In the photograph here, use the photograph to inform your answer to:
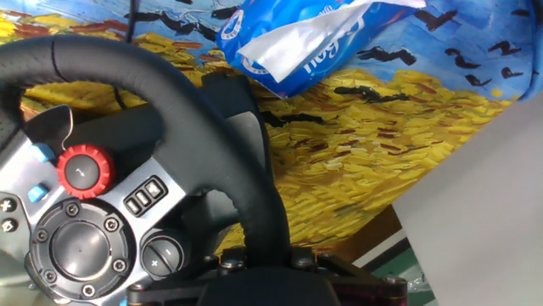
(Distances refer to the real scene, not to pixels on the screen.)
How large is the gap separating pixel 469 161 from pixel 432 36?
13.76 inches

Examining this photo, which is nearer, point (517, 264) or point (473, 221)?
point (517, 264)

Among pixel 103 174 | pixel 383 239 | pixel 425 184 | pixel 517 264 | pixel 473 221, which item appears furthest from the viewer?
pixel 383 239

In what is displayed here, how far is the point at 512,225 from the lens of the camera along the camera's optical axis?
58.9cm

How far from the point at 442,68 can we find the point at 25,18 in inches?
15.50

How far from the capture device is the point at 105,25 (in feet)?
1.018

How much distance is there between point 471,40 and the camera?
0.391 meters

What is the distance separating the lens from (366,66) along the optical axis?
15.57 inches

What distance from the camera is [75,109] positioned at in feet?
1.151

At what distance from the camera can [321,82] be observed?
393 millimetres

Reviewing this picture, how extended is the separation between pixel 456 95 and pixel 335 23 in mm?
244

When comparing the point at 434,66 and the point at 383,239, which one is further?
the point at 383,239

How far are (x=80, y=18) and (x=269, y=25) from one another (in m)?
0.149

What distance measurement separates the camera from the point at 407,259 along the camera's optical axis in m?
1.026

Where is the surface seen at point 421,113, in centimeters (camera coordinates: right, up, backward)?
(17.9, 4.3, -46.6)

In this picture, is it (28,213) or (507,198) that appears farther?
(507,198)

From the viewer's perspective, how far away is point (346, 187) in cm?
55.7

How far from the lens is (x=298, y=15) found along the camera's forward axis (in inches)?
11.04

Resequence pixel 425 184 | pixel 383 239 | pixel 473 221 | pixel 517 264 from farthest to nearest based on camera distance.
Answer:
pixel 383 239
pixel 425 184
pixel 473 221
pixel 517 264

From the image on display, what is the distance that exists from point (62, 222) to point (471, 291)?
623 millimetres

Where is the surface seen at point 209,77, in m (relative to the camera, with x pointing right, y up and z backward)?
(-0.059, 0.066, -0.355)

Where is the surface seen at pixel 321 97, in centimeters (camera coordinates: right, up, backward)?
(5.1, 5.5, -40.9)

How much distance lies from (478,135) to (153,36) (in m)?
0.550
